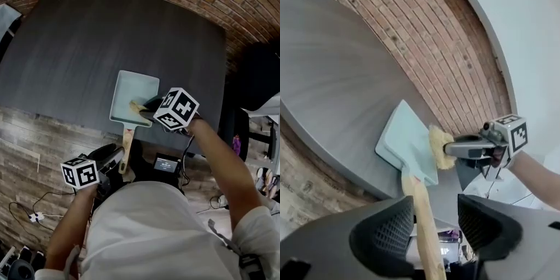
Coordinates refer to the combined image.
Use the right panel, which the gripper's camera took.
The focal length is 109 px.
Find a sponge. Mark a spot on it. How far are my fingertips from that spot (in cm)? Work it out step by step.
Where the fingertips would meet: at (441, 194), depth ≈ 11.0 cm
Sponge: at (439, 147), depth ≈ 21.3 cm
Ahead = object depth − fingertip depth = 21.3 − 11.0 = 10.3 cm
Right of the fingertips ≈ 0.4 cm
Down from the fingertips ≈ -4.7 cm
Total distance = √(ahead² + right² + down²) = √(10.3² + 0.4² + (-4.7)²) = 11.3 cm
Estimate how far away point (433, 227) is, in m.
0.117
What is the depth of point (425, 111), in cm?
66.8
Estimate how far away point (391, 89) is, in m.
0.345
